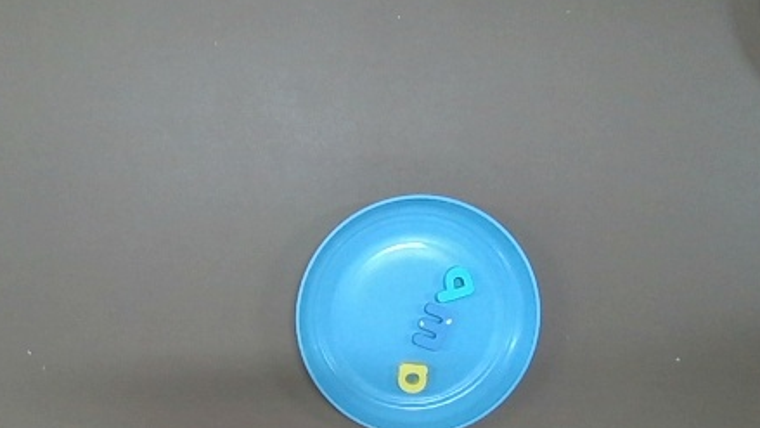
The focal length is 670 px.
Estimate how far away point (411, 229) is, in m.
0.549
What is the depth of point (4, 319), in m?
0.569
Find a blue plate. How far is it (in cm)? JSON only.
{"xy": [416, 304], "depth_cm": 55.7}
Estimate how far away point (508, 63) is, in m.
0.543
